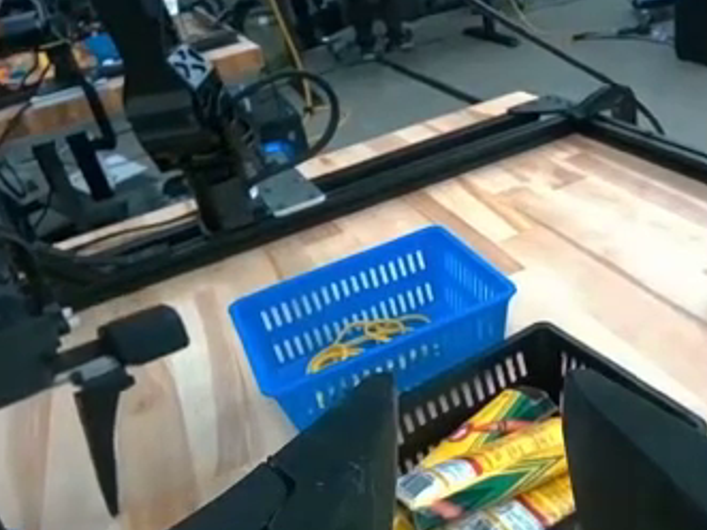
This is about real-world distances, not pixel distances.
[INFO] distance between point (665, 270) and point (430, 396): 8.9 inches
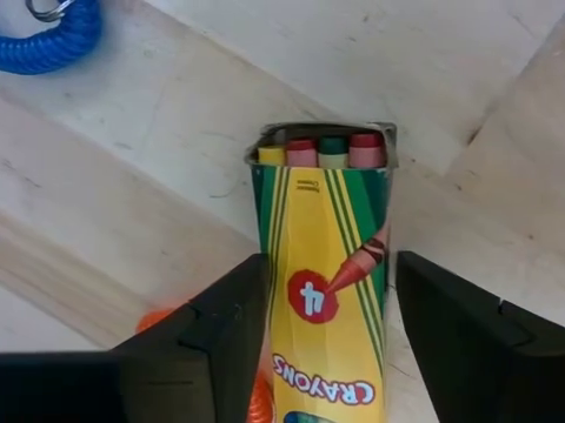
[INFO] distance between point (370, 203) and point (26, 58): 4.2 inches
